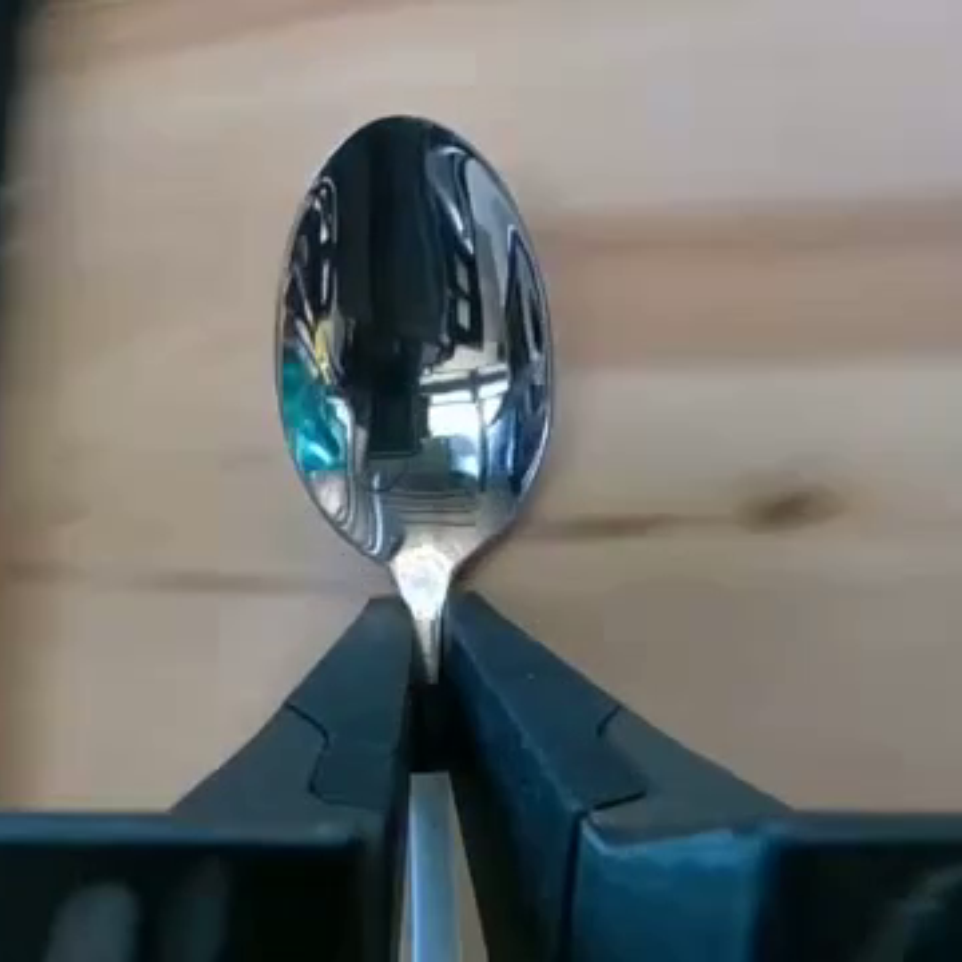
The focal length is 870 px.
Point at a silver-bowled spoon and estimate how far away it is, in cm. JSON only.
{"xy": [410, 375], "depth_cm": 10.4}
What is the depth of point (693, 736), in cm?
10.1
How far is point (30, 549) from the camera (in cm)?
13.4
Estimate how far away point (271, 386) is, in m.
0.124
